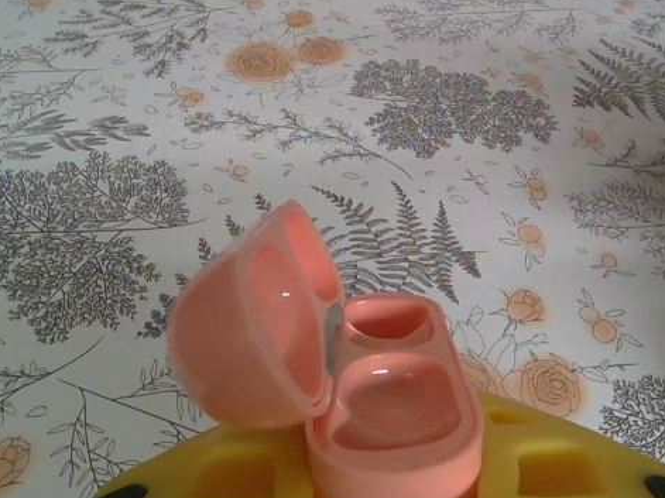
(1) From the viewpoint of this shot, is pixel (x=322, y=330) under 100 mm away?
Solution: Yep
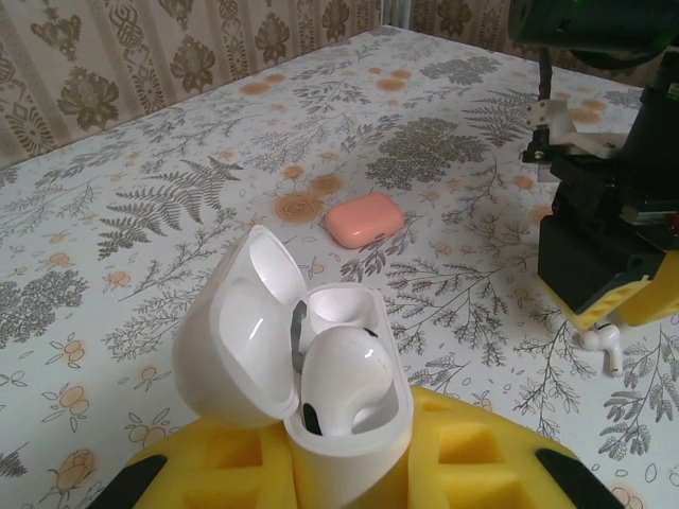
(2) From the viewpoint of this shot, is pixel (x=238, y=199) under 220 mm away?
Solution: Nope
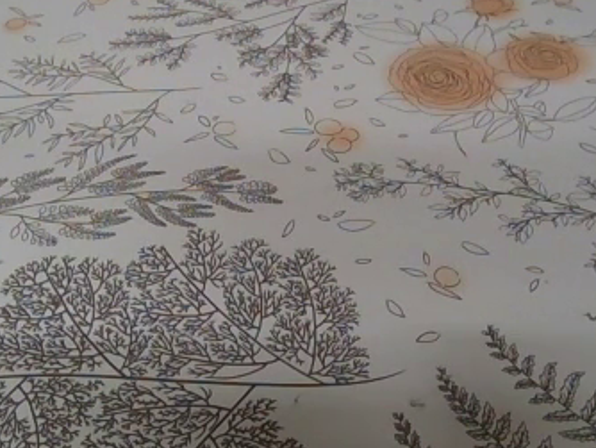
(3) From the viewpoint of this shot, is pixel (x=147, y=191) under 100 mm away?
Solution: Nope
